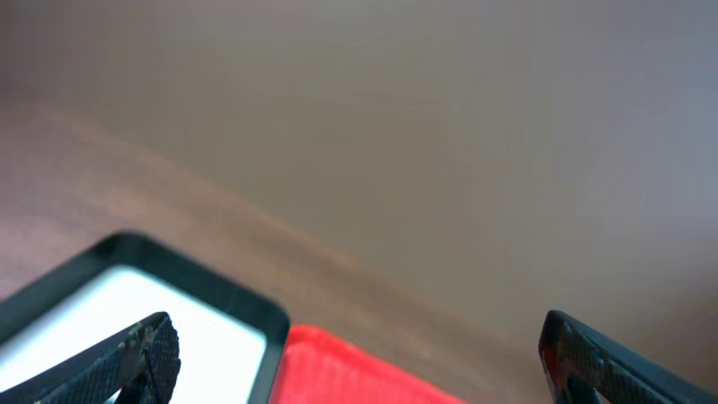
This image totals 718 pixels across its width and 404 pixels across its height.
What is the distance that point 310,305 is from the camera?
1.544 ft

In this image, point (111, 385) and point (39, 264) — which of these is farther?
point (39, 264)

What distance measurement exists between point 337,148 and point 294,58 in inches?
5.97

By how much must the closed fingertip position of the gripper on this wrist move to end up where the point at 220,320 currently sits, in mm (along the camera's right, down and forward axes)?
(-138, 84, 268)

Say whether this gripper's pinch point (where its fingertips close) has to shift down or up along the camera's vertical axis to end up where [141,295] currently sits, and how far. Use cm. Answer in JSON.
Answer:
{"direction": "down", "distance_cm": 5.2}

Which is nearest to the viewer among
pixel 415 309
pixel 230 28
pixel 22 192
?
pixel 22 192

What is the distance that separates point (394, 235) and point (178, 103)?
417mm

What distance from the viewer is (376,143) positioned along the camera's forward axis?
1.954 feet

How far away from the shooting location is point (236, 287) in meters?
0.36

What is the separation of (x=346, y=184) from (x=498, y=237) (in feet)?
0.95

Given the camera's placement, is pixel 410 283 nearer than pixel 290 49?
No

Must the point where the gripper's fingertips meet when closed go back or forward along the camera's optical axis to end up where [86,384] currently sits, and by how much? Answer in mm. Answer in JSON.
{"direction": "back", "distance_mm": 30}

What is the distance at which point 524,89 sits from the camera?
1.866 feet

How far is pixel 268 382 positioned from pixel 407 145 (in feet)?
1.35

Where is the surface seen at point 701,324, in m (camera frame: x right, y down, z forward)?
(0.675, 0.240, 0.712)

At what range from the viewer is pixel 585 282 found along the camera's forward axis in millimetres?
680

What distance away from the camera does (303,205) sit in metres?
0.63

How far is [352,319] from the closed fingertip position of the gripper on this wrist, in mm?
422

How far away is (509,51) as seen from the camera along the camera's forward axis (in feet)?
1.81

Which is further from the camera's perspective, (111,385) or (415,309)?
(415,309)

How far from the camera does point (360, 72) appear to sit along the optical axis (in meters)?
0.56

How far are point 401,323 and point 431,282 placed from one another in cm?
14.5

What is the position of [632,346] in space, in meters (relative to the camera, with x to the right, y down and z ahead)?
(0.552, 0.290, 0.728)

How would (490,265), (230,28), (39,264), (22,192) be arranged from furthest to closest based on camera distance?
(490,265), (230,28), (22,192), (39,264)

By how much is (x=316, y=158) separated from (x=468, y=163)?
25.2 cm

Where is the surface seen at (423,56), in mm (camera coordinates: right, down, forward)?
(97, -223, 553)

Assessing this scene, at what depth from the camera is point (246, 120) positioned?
1.918 ft
